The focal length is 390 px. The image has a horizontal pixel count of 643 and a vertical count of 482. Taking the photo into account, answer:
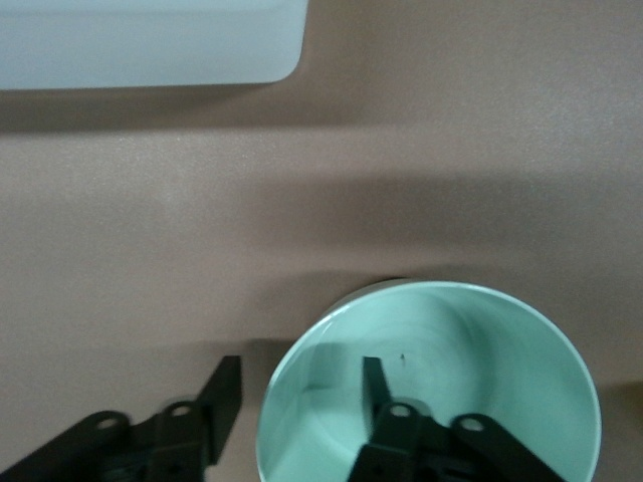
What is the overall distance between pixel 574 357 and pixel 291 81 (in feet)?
0.478

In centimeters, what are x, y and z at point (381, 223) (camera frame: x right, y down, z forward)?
(2.4, -0.9, 16.6)

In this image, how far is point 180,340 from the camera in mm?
173

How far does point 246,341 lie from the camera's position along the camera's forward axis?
0.572 ft

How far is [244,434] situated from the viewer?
0.182 metres

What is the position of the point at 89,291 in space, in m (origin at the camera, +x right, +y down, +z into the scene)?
(-0.102, 0.020, 0.168)

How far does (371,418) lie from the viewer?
13.0cm

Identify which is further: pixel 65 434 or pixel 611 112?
pixel 611 112

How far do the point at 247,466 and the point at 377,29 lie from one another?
7.97 inches

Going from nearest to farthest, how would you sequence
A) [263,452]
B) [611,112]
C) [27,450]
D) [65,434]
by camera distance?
[65,434] → [263,452] → [611,112] → [27,450]

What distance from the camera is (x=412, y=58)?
0.507ft

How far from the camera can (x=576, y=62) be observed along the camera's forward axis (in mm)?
157

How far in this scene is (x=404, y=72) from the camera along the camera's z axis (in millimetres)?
156

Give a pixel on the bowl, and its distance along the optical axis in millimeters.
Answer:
(432, 386), 180 millimeters

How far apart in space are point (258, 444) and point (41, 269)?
0.119m

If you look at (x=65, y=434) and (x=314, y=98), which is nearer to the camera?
(x=65, y=434)

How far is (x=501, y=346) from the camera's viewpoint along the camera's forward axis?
0.168 meters

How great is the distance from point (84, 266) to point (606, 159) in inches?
8.95
